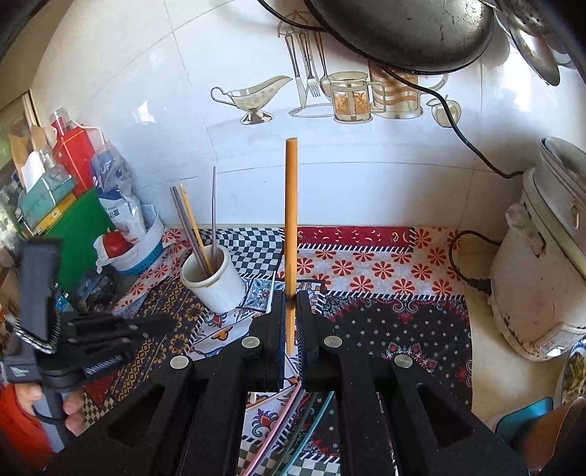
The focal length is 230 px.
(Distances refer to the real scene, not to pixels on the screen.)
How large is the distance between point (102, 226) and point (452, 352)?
0.828m

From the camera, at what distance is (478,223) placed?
30.5 centimetres

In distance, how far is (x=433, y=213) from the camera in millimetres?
331

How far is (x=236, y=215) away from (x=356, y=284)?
0.283 metres

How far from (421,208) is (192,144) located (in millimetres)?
428

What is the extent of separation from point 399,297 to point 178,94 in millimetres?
509

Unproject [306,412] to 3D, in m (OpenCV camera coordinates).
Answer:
(0.025, 0.221, 0.232)

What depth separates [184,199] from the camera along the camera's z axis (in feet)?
1.212

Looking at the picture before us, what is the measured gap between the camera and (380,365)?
0.065 meters

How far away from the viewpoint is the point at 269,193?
411 millimetres

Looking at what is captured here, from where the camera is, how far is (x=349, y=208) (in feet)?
1.253

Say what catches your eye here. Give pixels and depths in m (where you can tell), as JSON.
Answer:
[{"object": "basket", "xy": [139, 256], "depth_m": 0.443}, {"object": "white rice cooker", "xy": [541, 264]}, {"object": "dark pan", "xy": [403, 33]}, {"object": "yellow chopstick", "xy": [290, 219]}]

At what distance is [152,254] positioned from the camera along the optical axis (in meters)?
0.490

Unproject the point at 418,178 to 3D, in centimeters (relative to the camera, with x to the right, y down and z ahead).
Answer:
(20.8, -9.9, 30.2)

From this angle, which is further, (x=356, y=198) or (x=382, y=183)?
(x=356, y=198)

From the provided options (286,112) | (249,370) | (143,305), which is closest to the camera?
(249,370)

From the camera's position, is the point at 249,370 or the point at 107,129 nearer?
the point at 249,370

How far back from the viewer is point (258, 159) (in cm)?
36.5
